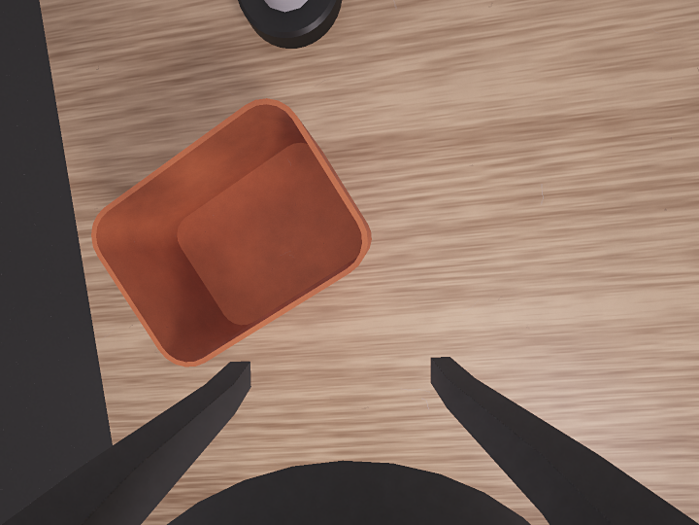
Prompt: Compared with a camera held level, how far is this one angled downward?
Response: 83 degrees.

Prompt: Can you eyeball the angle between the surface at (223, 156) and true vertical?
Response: 0 degrees.

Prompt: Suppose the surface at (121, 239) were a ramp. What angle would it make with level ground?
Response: 90 degrees.

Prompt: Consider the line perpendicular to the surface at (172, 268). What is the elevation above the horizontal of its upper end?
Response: 0 degrees.

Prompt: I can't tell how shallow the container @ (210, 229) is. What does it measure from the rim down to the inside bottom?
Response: 93 millimetres.

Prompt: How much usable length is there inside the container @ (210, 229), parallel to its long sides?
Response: 162 millimetres.

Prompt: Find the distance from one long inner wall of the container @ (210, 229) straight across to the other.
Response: 120 millimetres.

